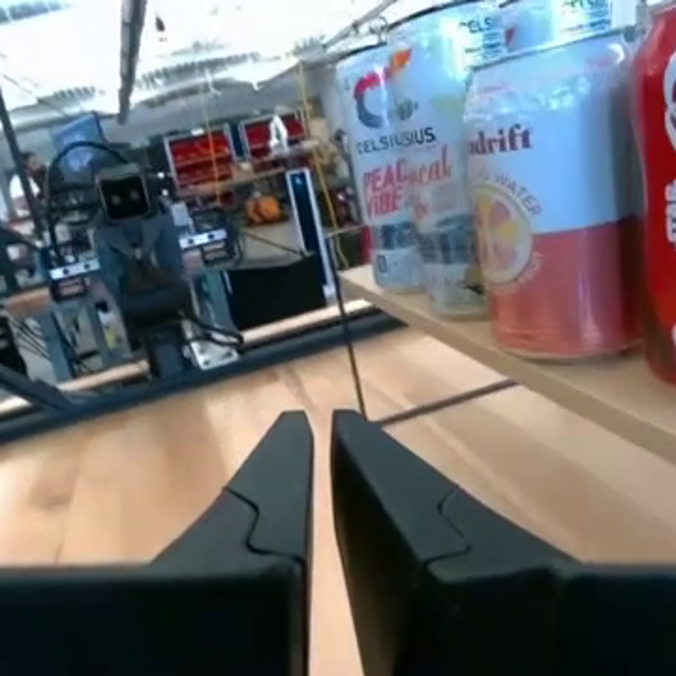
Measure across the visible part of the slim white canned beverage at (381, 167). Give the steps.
Physical span: about 15.2 cm
Opposite edges: (362, 51), (403, 291)
Span in pixels = sqrt((403 - 362)^2 + (291 - 51)^2) = 243 px
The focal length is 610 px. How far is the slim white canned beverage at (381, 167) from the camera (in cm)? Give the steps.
Distance = focal length * physical span / span in pixels = 610 * 15.2 / 243 = 38.2 cm
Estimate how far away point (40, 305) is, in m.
1.997
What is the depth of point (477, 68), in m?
0.237
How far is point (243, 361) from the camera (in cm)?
77.7
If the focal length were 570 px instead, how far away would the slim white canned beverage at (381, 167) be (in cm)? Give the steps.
Distance = focal length * physical span / span in pixels = 570 * 15.2 / 243 = 35.7 cm
